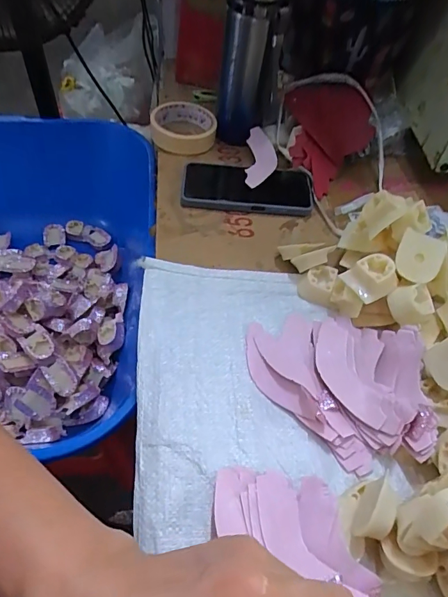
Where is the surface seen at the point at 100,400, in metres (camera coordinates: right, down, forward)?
(-0.169, 0.139, 0.561)

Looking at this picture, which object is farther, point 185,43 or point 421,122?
point 185,43

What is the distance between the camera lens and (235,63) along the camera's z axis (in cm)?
55.7

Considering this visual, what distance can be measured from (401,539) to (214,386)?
186 mm

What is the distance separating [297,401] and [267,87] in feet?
1.373

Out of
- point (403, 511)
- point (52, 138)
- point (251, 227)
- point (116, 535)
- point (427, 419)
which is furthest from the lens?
point (52, 138)

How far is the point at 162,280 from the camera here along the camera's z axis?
445mm

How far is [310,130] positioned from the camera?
565mm

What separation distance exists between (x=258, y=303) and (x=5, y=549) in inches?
12.39

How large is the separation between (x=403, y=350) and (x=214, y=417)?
18.4 centimetres

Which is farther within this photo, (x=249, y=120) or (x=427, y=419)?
(x=249, y=120)

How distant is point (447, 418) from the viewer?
34.8cm

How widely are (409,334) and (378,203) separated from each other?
12.8cm

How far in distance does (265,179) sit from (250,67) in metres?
0.137

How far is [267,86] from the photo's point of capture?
572 mm

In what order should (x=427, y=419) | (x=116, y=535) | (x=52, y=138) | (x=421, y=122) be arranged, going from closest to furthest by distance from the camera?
1. (x=116, y=535)
2. (x=427, y=419)
3. (x=421, y=122)
4. (x=52, y=138)

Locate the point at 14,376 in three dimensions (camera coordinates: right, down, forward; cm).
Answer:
(-28.0, 10.5, 54.9)

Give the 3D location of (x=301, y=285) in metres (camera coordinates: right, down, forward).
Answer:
(0.083, -0.013, 0.456)

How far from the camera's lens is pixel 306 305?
17.58 inches

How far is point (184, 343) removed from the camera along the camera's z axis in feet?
1.328

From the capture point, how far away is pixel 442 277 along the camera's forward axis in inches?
16.90

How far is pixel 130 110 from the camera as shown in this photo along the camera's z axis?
1401 millimetres

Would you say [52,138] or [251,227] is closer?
[251,227]
